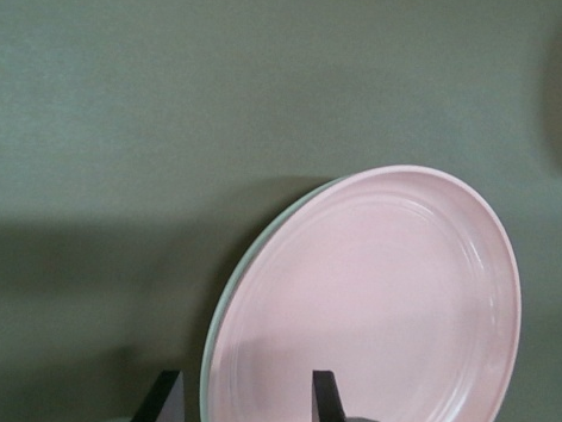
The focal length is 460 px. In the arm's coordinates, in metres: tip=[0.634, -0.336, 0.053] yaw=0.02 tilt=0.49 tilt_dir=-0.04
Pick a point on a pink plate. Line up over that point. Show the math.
Pink plate: pixel (381, 281)
Spot straight below the gripper: (207, 355)
Gap right in the picture ≈ 0.105 m
Gap up in the picture ≈ 0.016 m
Picture right, in the arm's axes = (cos(yaw), sin(yaw)) = (cos(0.02), sin(0.02)) = (1.000, 0.020)
Picture up, in the arm's axes = (-sin(yaw), cos(yaw)) = (-0.020, 1.000)
Move = gap right * picture right + gap up * picture up = 0.105 * (1.000, 0.020) + 0.016 * (-0.020, 1.000) = (0.105, 0.018) m
Goal = tip + move = (0.634, -0.336) + (0.105, 0.018) = (0.739, -0.318) m
Distance to move = sqrt(0.105^2 + 0.018^2) = 0.107 m
Lined up already (within 0.02 m)? 0.107 >= 0.02, so no
